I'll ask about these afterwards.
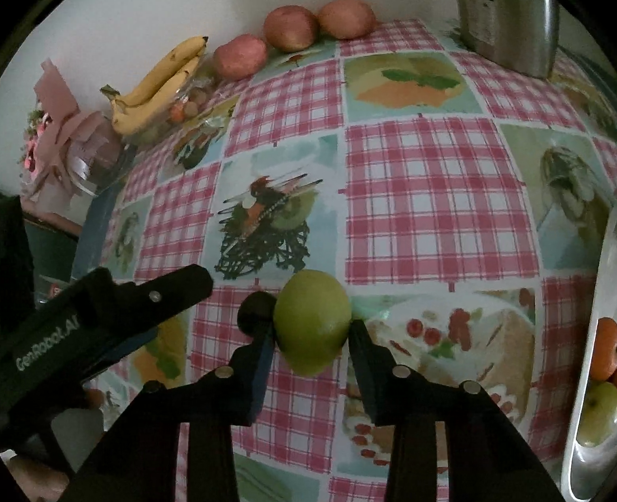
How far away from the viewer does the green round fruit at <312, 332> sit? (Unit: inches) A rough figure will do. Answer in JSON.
{"value_in": 4}
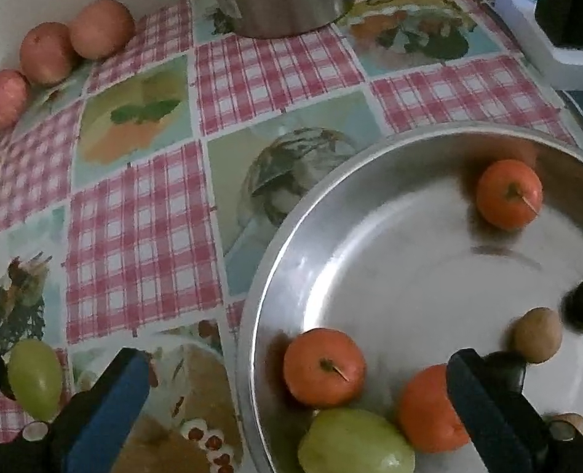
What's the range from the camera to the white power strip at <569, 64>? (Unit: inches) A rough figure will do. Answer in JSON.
{"value_in": 8}
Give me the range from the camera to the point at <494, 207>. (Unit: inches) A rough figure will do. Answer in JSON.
{"value_in": 7}
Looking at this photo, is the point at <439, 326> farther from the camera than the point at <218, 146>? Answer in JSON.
{"value": false}
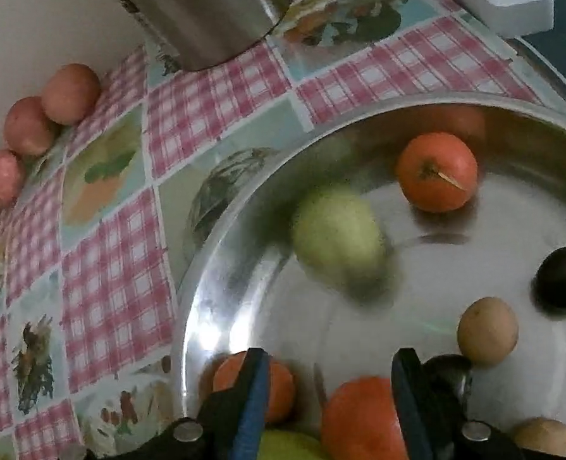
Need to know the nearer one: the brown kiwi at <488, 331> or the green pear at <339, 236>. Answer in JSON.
{"value": "brown kiwi"}
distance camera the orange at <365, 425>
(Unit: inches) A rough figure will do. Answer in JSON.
{"value_in": 5}
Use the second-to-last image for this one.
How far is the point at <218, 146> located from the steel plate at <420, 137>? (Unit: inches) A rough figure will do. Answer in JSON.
{"value_in": 5}
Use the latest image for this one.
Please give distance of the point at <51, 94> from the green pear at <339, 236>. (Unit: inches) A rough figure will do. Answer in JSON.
{"value_in": 16}
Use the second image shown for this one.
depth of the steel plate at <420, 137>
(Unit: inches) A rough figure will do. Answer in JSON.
{"value_in": 7}
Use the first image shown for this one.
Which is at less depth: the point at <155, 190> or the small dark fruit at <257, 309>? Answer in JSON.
{"value": "small dark fruit at <257, 309>"}
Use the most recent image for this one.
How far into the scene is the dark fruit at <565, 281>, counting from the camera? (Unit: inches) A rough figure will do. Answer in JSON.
{"value_in": 5}
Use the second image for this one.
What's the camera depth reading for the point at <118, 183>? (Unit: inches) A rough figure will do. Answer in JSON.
{"value_in": 10}
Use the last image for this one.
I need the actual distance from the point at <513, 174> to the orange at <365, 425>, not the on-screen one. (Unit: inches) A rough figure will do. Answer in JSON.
{"value_in": 5}
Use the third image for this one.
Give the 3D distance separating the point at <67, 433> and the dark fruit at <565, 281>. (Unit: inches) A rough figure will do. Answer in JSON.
{"value_in": 13}
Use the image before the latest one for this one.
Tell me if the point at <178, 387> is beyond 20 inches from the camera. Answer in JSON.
{"value": false}
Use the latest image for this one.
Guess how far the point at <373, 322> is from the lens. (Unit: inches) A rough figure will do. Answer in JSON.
{"value_in": 7}
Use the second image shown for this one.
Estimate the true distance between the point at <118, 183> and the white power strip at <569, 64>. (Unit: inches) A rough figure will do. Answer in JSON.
{"value_in": 14}
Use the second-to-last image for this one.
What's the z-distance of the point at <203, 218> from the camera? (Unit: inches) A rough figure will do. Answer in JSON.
{"value_in": 9}
